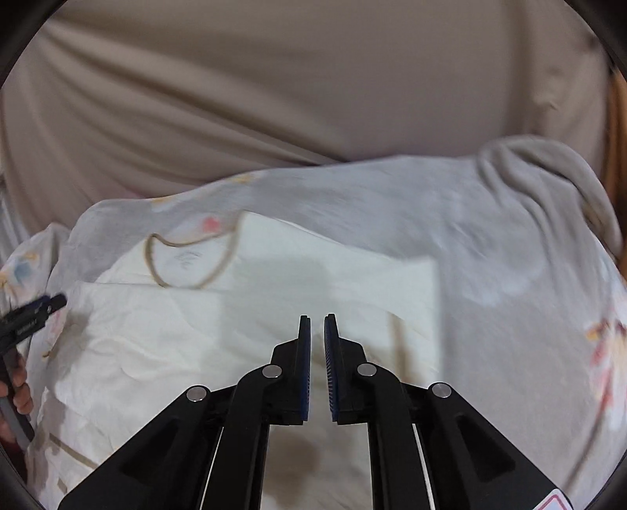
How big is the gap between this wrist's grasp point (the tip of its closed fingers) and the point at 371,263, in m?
0.131

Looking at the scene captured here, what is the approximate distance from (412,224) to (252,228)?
0.194 meters

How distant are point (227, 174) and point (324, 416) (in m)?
0.408

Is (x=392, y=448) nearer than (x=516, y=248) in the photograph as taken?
Yes

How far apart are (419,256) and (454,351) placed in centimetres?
10.9

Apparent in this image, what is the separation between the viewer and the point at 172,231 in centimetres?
33.5

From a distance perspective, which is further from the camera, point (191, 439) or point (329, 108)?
point (329, 108)

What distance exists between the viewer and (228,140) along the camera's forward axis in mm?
342

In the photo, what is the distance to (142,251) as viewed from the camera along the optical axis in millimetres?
289

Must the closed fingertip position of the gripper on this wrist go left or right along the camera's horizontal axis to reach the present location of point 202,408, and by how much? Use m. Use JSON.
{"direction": "left", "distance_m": 0.034}

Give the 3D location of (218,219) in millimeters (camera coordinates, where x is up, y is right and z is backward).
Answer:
(61, -136, -317)

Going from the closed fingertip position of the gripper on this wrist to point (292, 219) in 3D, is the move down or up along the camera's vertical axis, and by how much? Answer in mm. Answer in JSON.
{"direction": "up", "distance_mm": 91}

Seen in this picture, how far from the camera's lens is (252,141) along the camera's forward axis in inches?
13.82

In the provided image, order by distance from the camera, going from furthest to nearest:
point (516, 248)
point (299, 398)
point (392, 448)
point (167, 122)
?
point (167, 122), point (516, 248), point (299, 398), point (392, 448)

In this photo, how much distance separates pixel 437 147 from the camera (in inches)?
13.74

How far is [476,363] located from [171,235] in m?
0.419

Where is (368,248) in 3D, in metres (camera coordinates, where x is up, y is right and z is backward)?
(0.016, 0.059, -0.263)

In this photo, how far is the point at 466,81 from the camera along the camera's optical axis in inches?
9.51

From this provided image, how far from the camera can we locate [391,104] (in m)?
0.297

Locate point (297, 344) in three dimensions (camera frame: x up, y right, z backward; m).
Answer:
(-0.033, -0.007, -0.094)

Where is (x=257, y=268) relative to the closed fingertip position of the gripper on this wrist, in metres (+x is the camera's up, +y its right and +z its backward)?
(0.030, -0.064, -0.130)

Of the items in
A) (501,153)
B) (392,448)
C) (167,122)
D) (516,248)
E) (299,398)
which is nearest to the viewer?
(392,448)

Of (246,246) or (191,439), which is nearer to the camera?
(191,439)

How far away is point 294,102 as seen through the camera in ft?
0.975

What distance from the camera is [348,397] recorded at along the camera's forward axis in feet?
0.218

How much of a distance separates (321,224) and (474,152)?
13.00 inches

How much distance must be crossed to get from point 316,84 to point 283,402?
1.185ft
